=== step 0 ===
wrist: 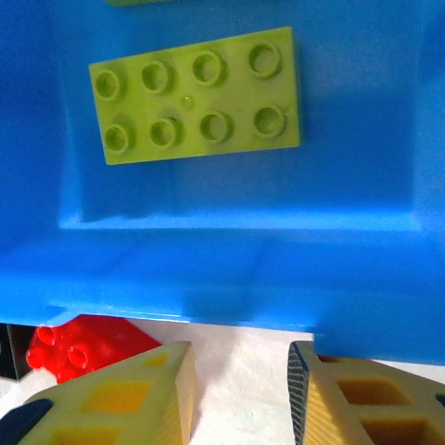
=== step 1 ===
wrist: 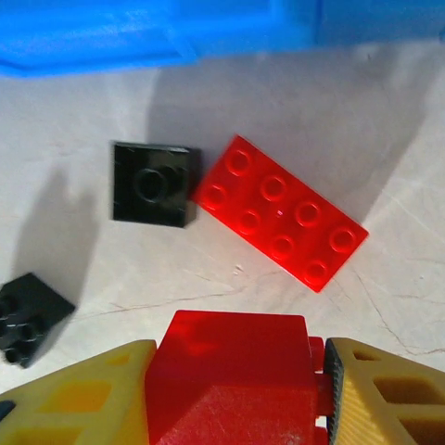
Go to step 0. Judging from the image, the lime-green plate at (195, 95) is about 0.063 meters long.
